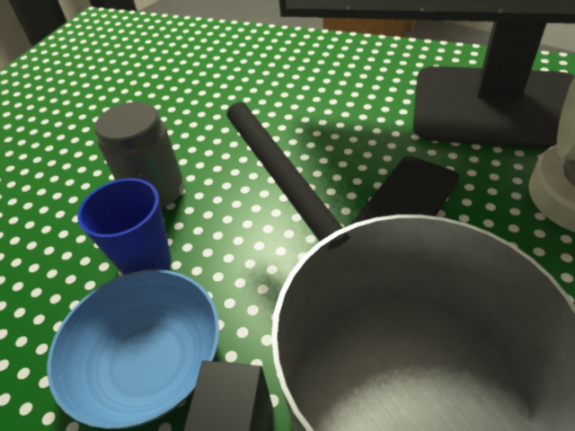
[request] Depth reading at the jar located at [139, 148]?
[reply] 49.3cm or so.
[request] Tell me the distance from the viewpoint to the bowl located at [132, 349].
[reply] Around 43.6cm.
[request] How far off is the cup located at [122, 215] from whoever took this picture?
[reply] The cup located at [122, 215] sits about 49.0cm away.
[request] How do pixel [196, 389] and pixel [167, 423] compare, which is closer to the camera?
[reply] Pixel [196, 389] is the nearer one.
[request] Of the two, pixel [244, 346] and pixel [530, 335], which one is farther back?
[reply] Farther: pixel [244, 346]
